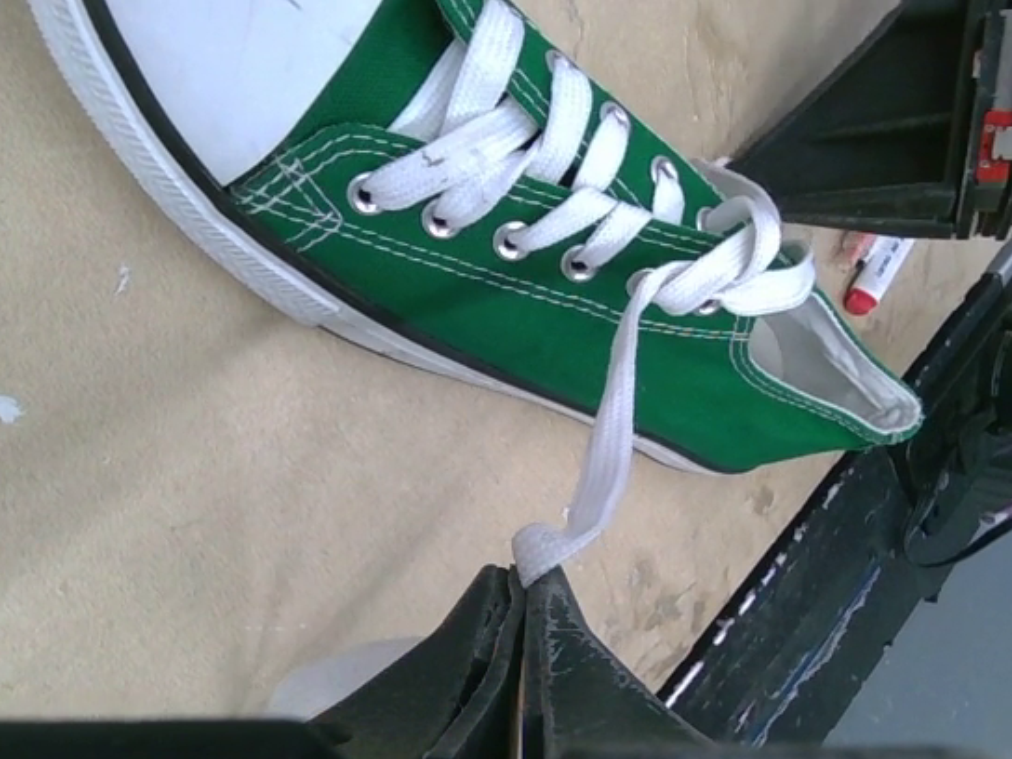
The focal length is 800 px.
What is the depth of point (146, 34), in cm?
14.4
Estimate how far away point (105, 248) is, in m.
0.175
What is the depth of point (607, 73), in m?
0.250
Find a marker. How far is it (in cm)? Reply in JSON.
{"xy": [888, 257], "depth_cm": 35.1}
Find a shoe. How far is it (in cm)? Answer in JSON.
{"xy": [367, 136], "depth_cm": 15.9}
